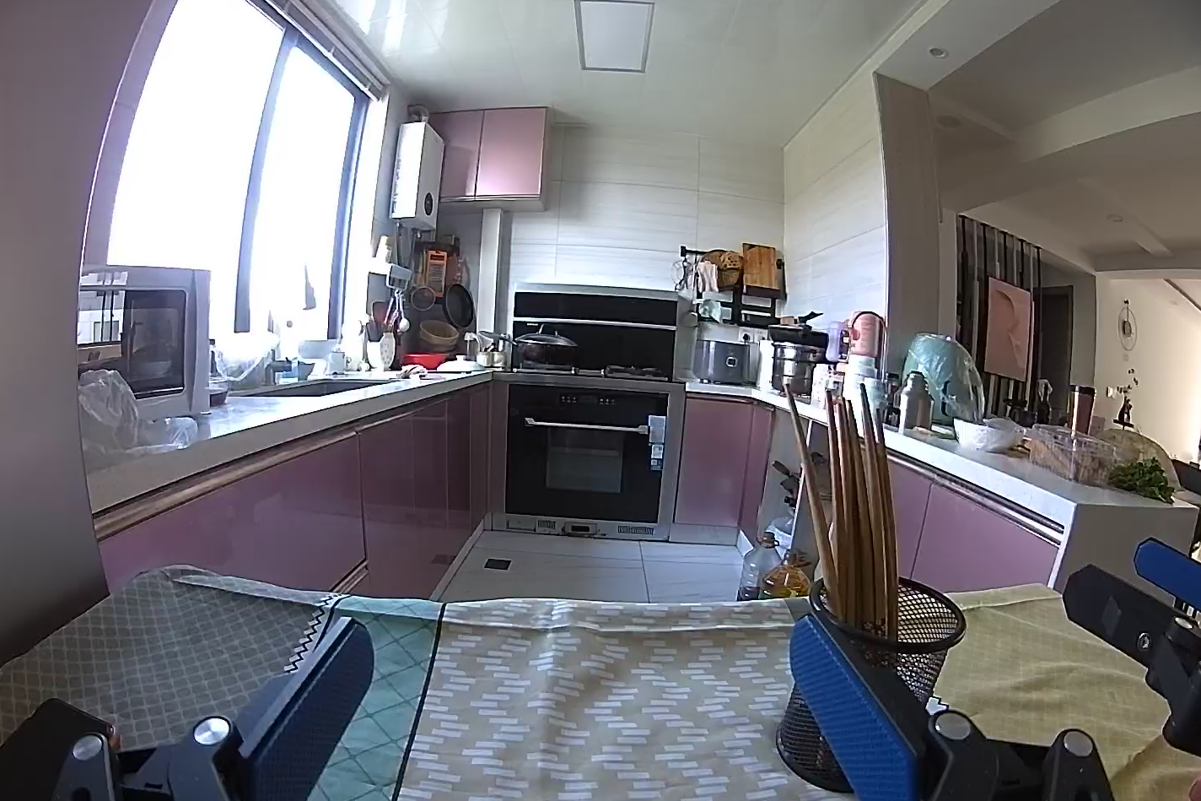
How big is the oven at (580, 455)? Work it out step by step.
Physical size ≈ 82.8 cm
Endpoints: (502, 450), (678, 462)
Size in the image = sqrt((678 - 502)^2 + (462 - 450)^2) = 176 px
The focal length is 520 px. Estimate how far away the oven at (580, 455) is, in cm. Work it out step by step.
Depth = focal length * physical size / size in the image = 520 * 82.8 / 176 = 244.6 cm
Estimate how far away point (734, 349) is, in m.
2.460
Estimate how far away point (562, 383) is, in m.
2.367
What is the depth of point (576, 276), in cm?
275.6
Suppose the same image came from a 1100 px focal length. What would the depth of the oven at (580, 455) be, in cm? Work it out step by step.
Depth = focal length * physical size / size in the image = 1100 * 82.8 / 176 = 517.5 cm
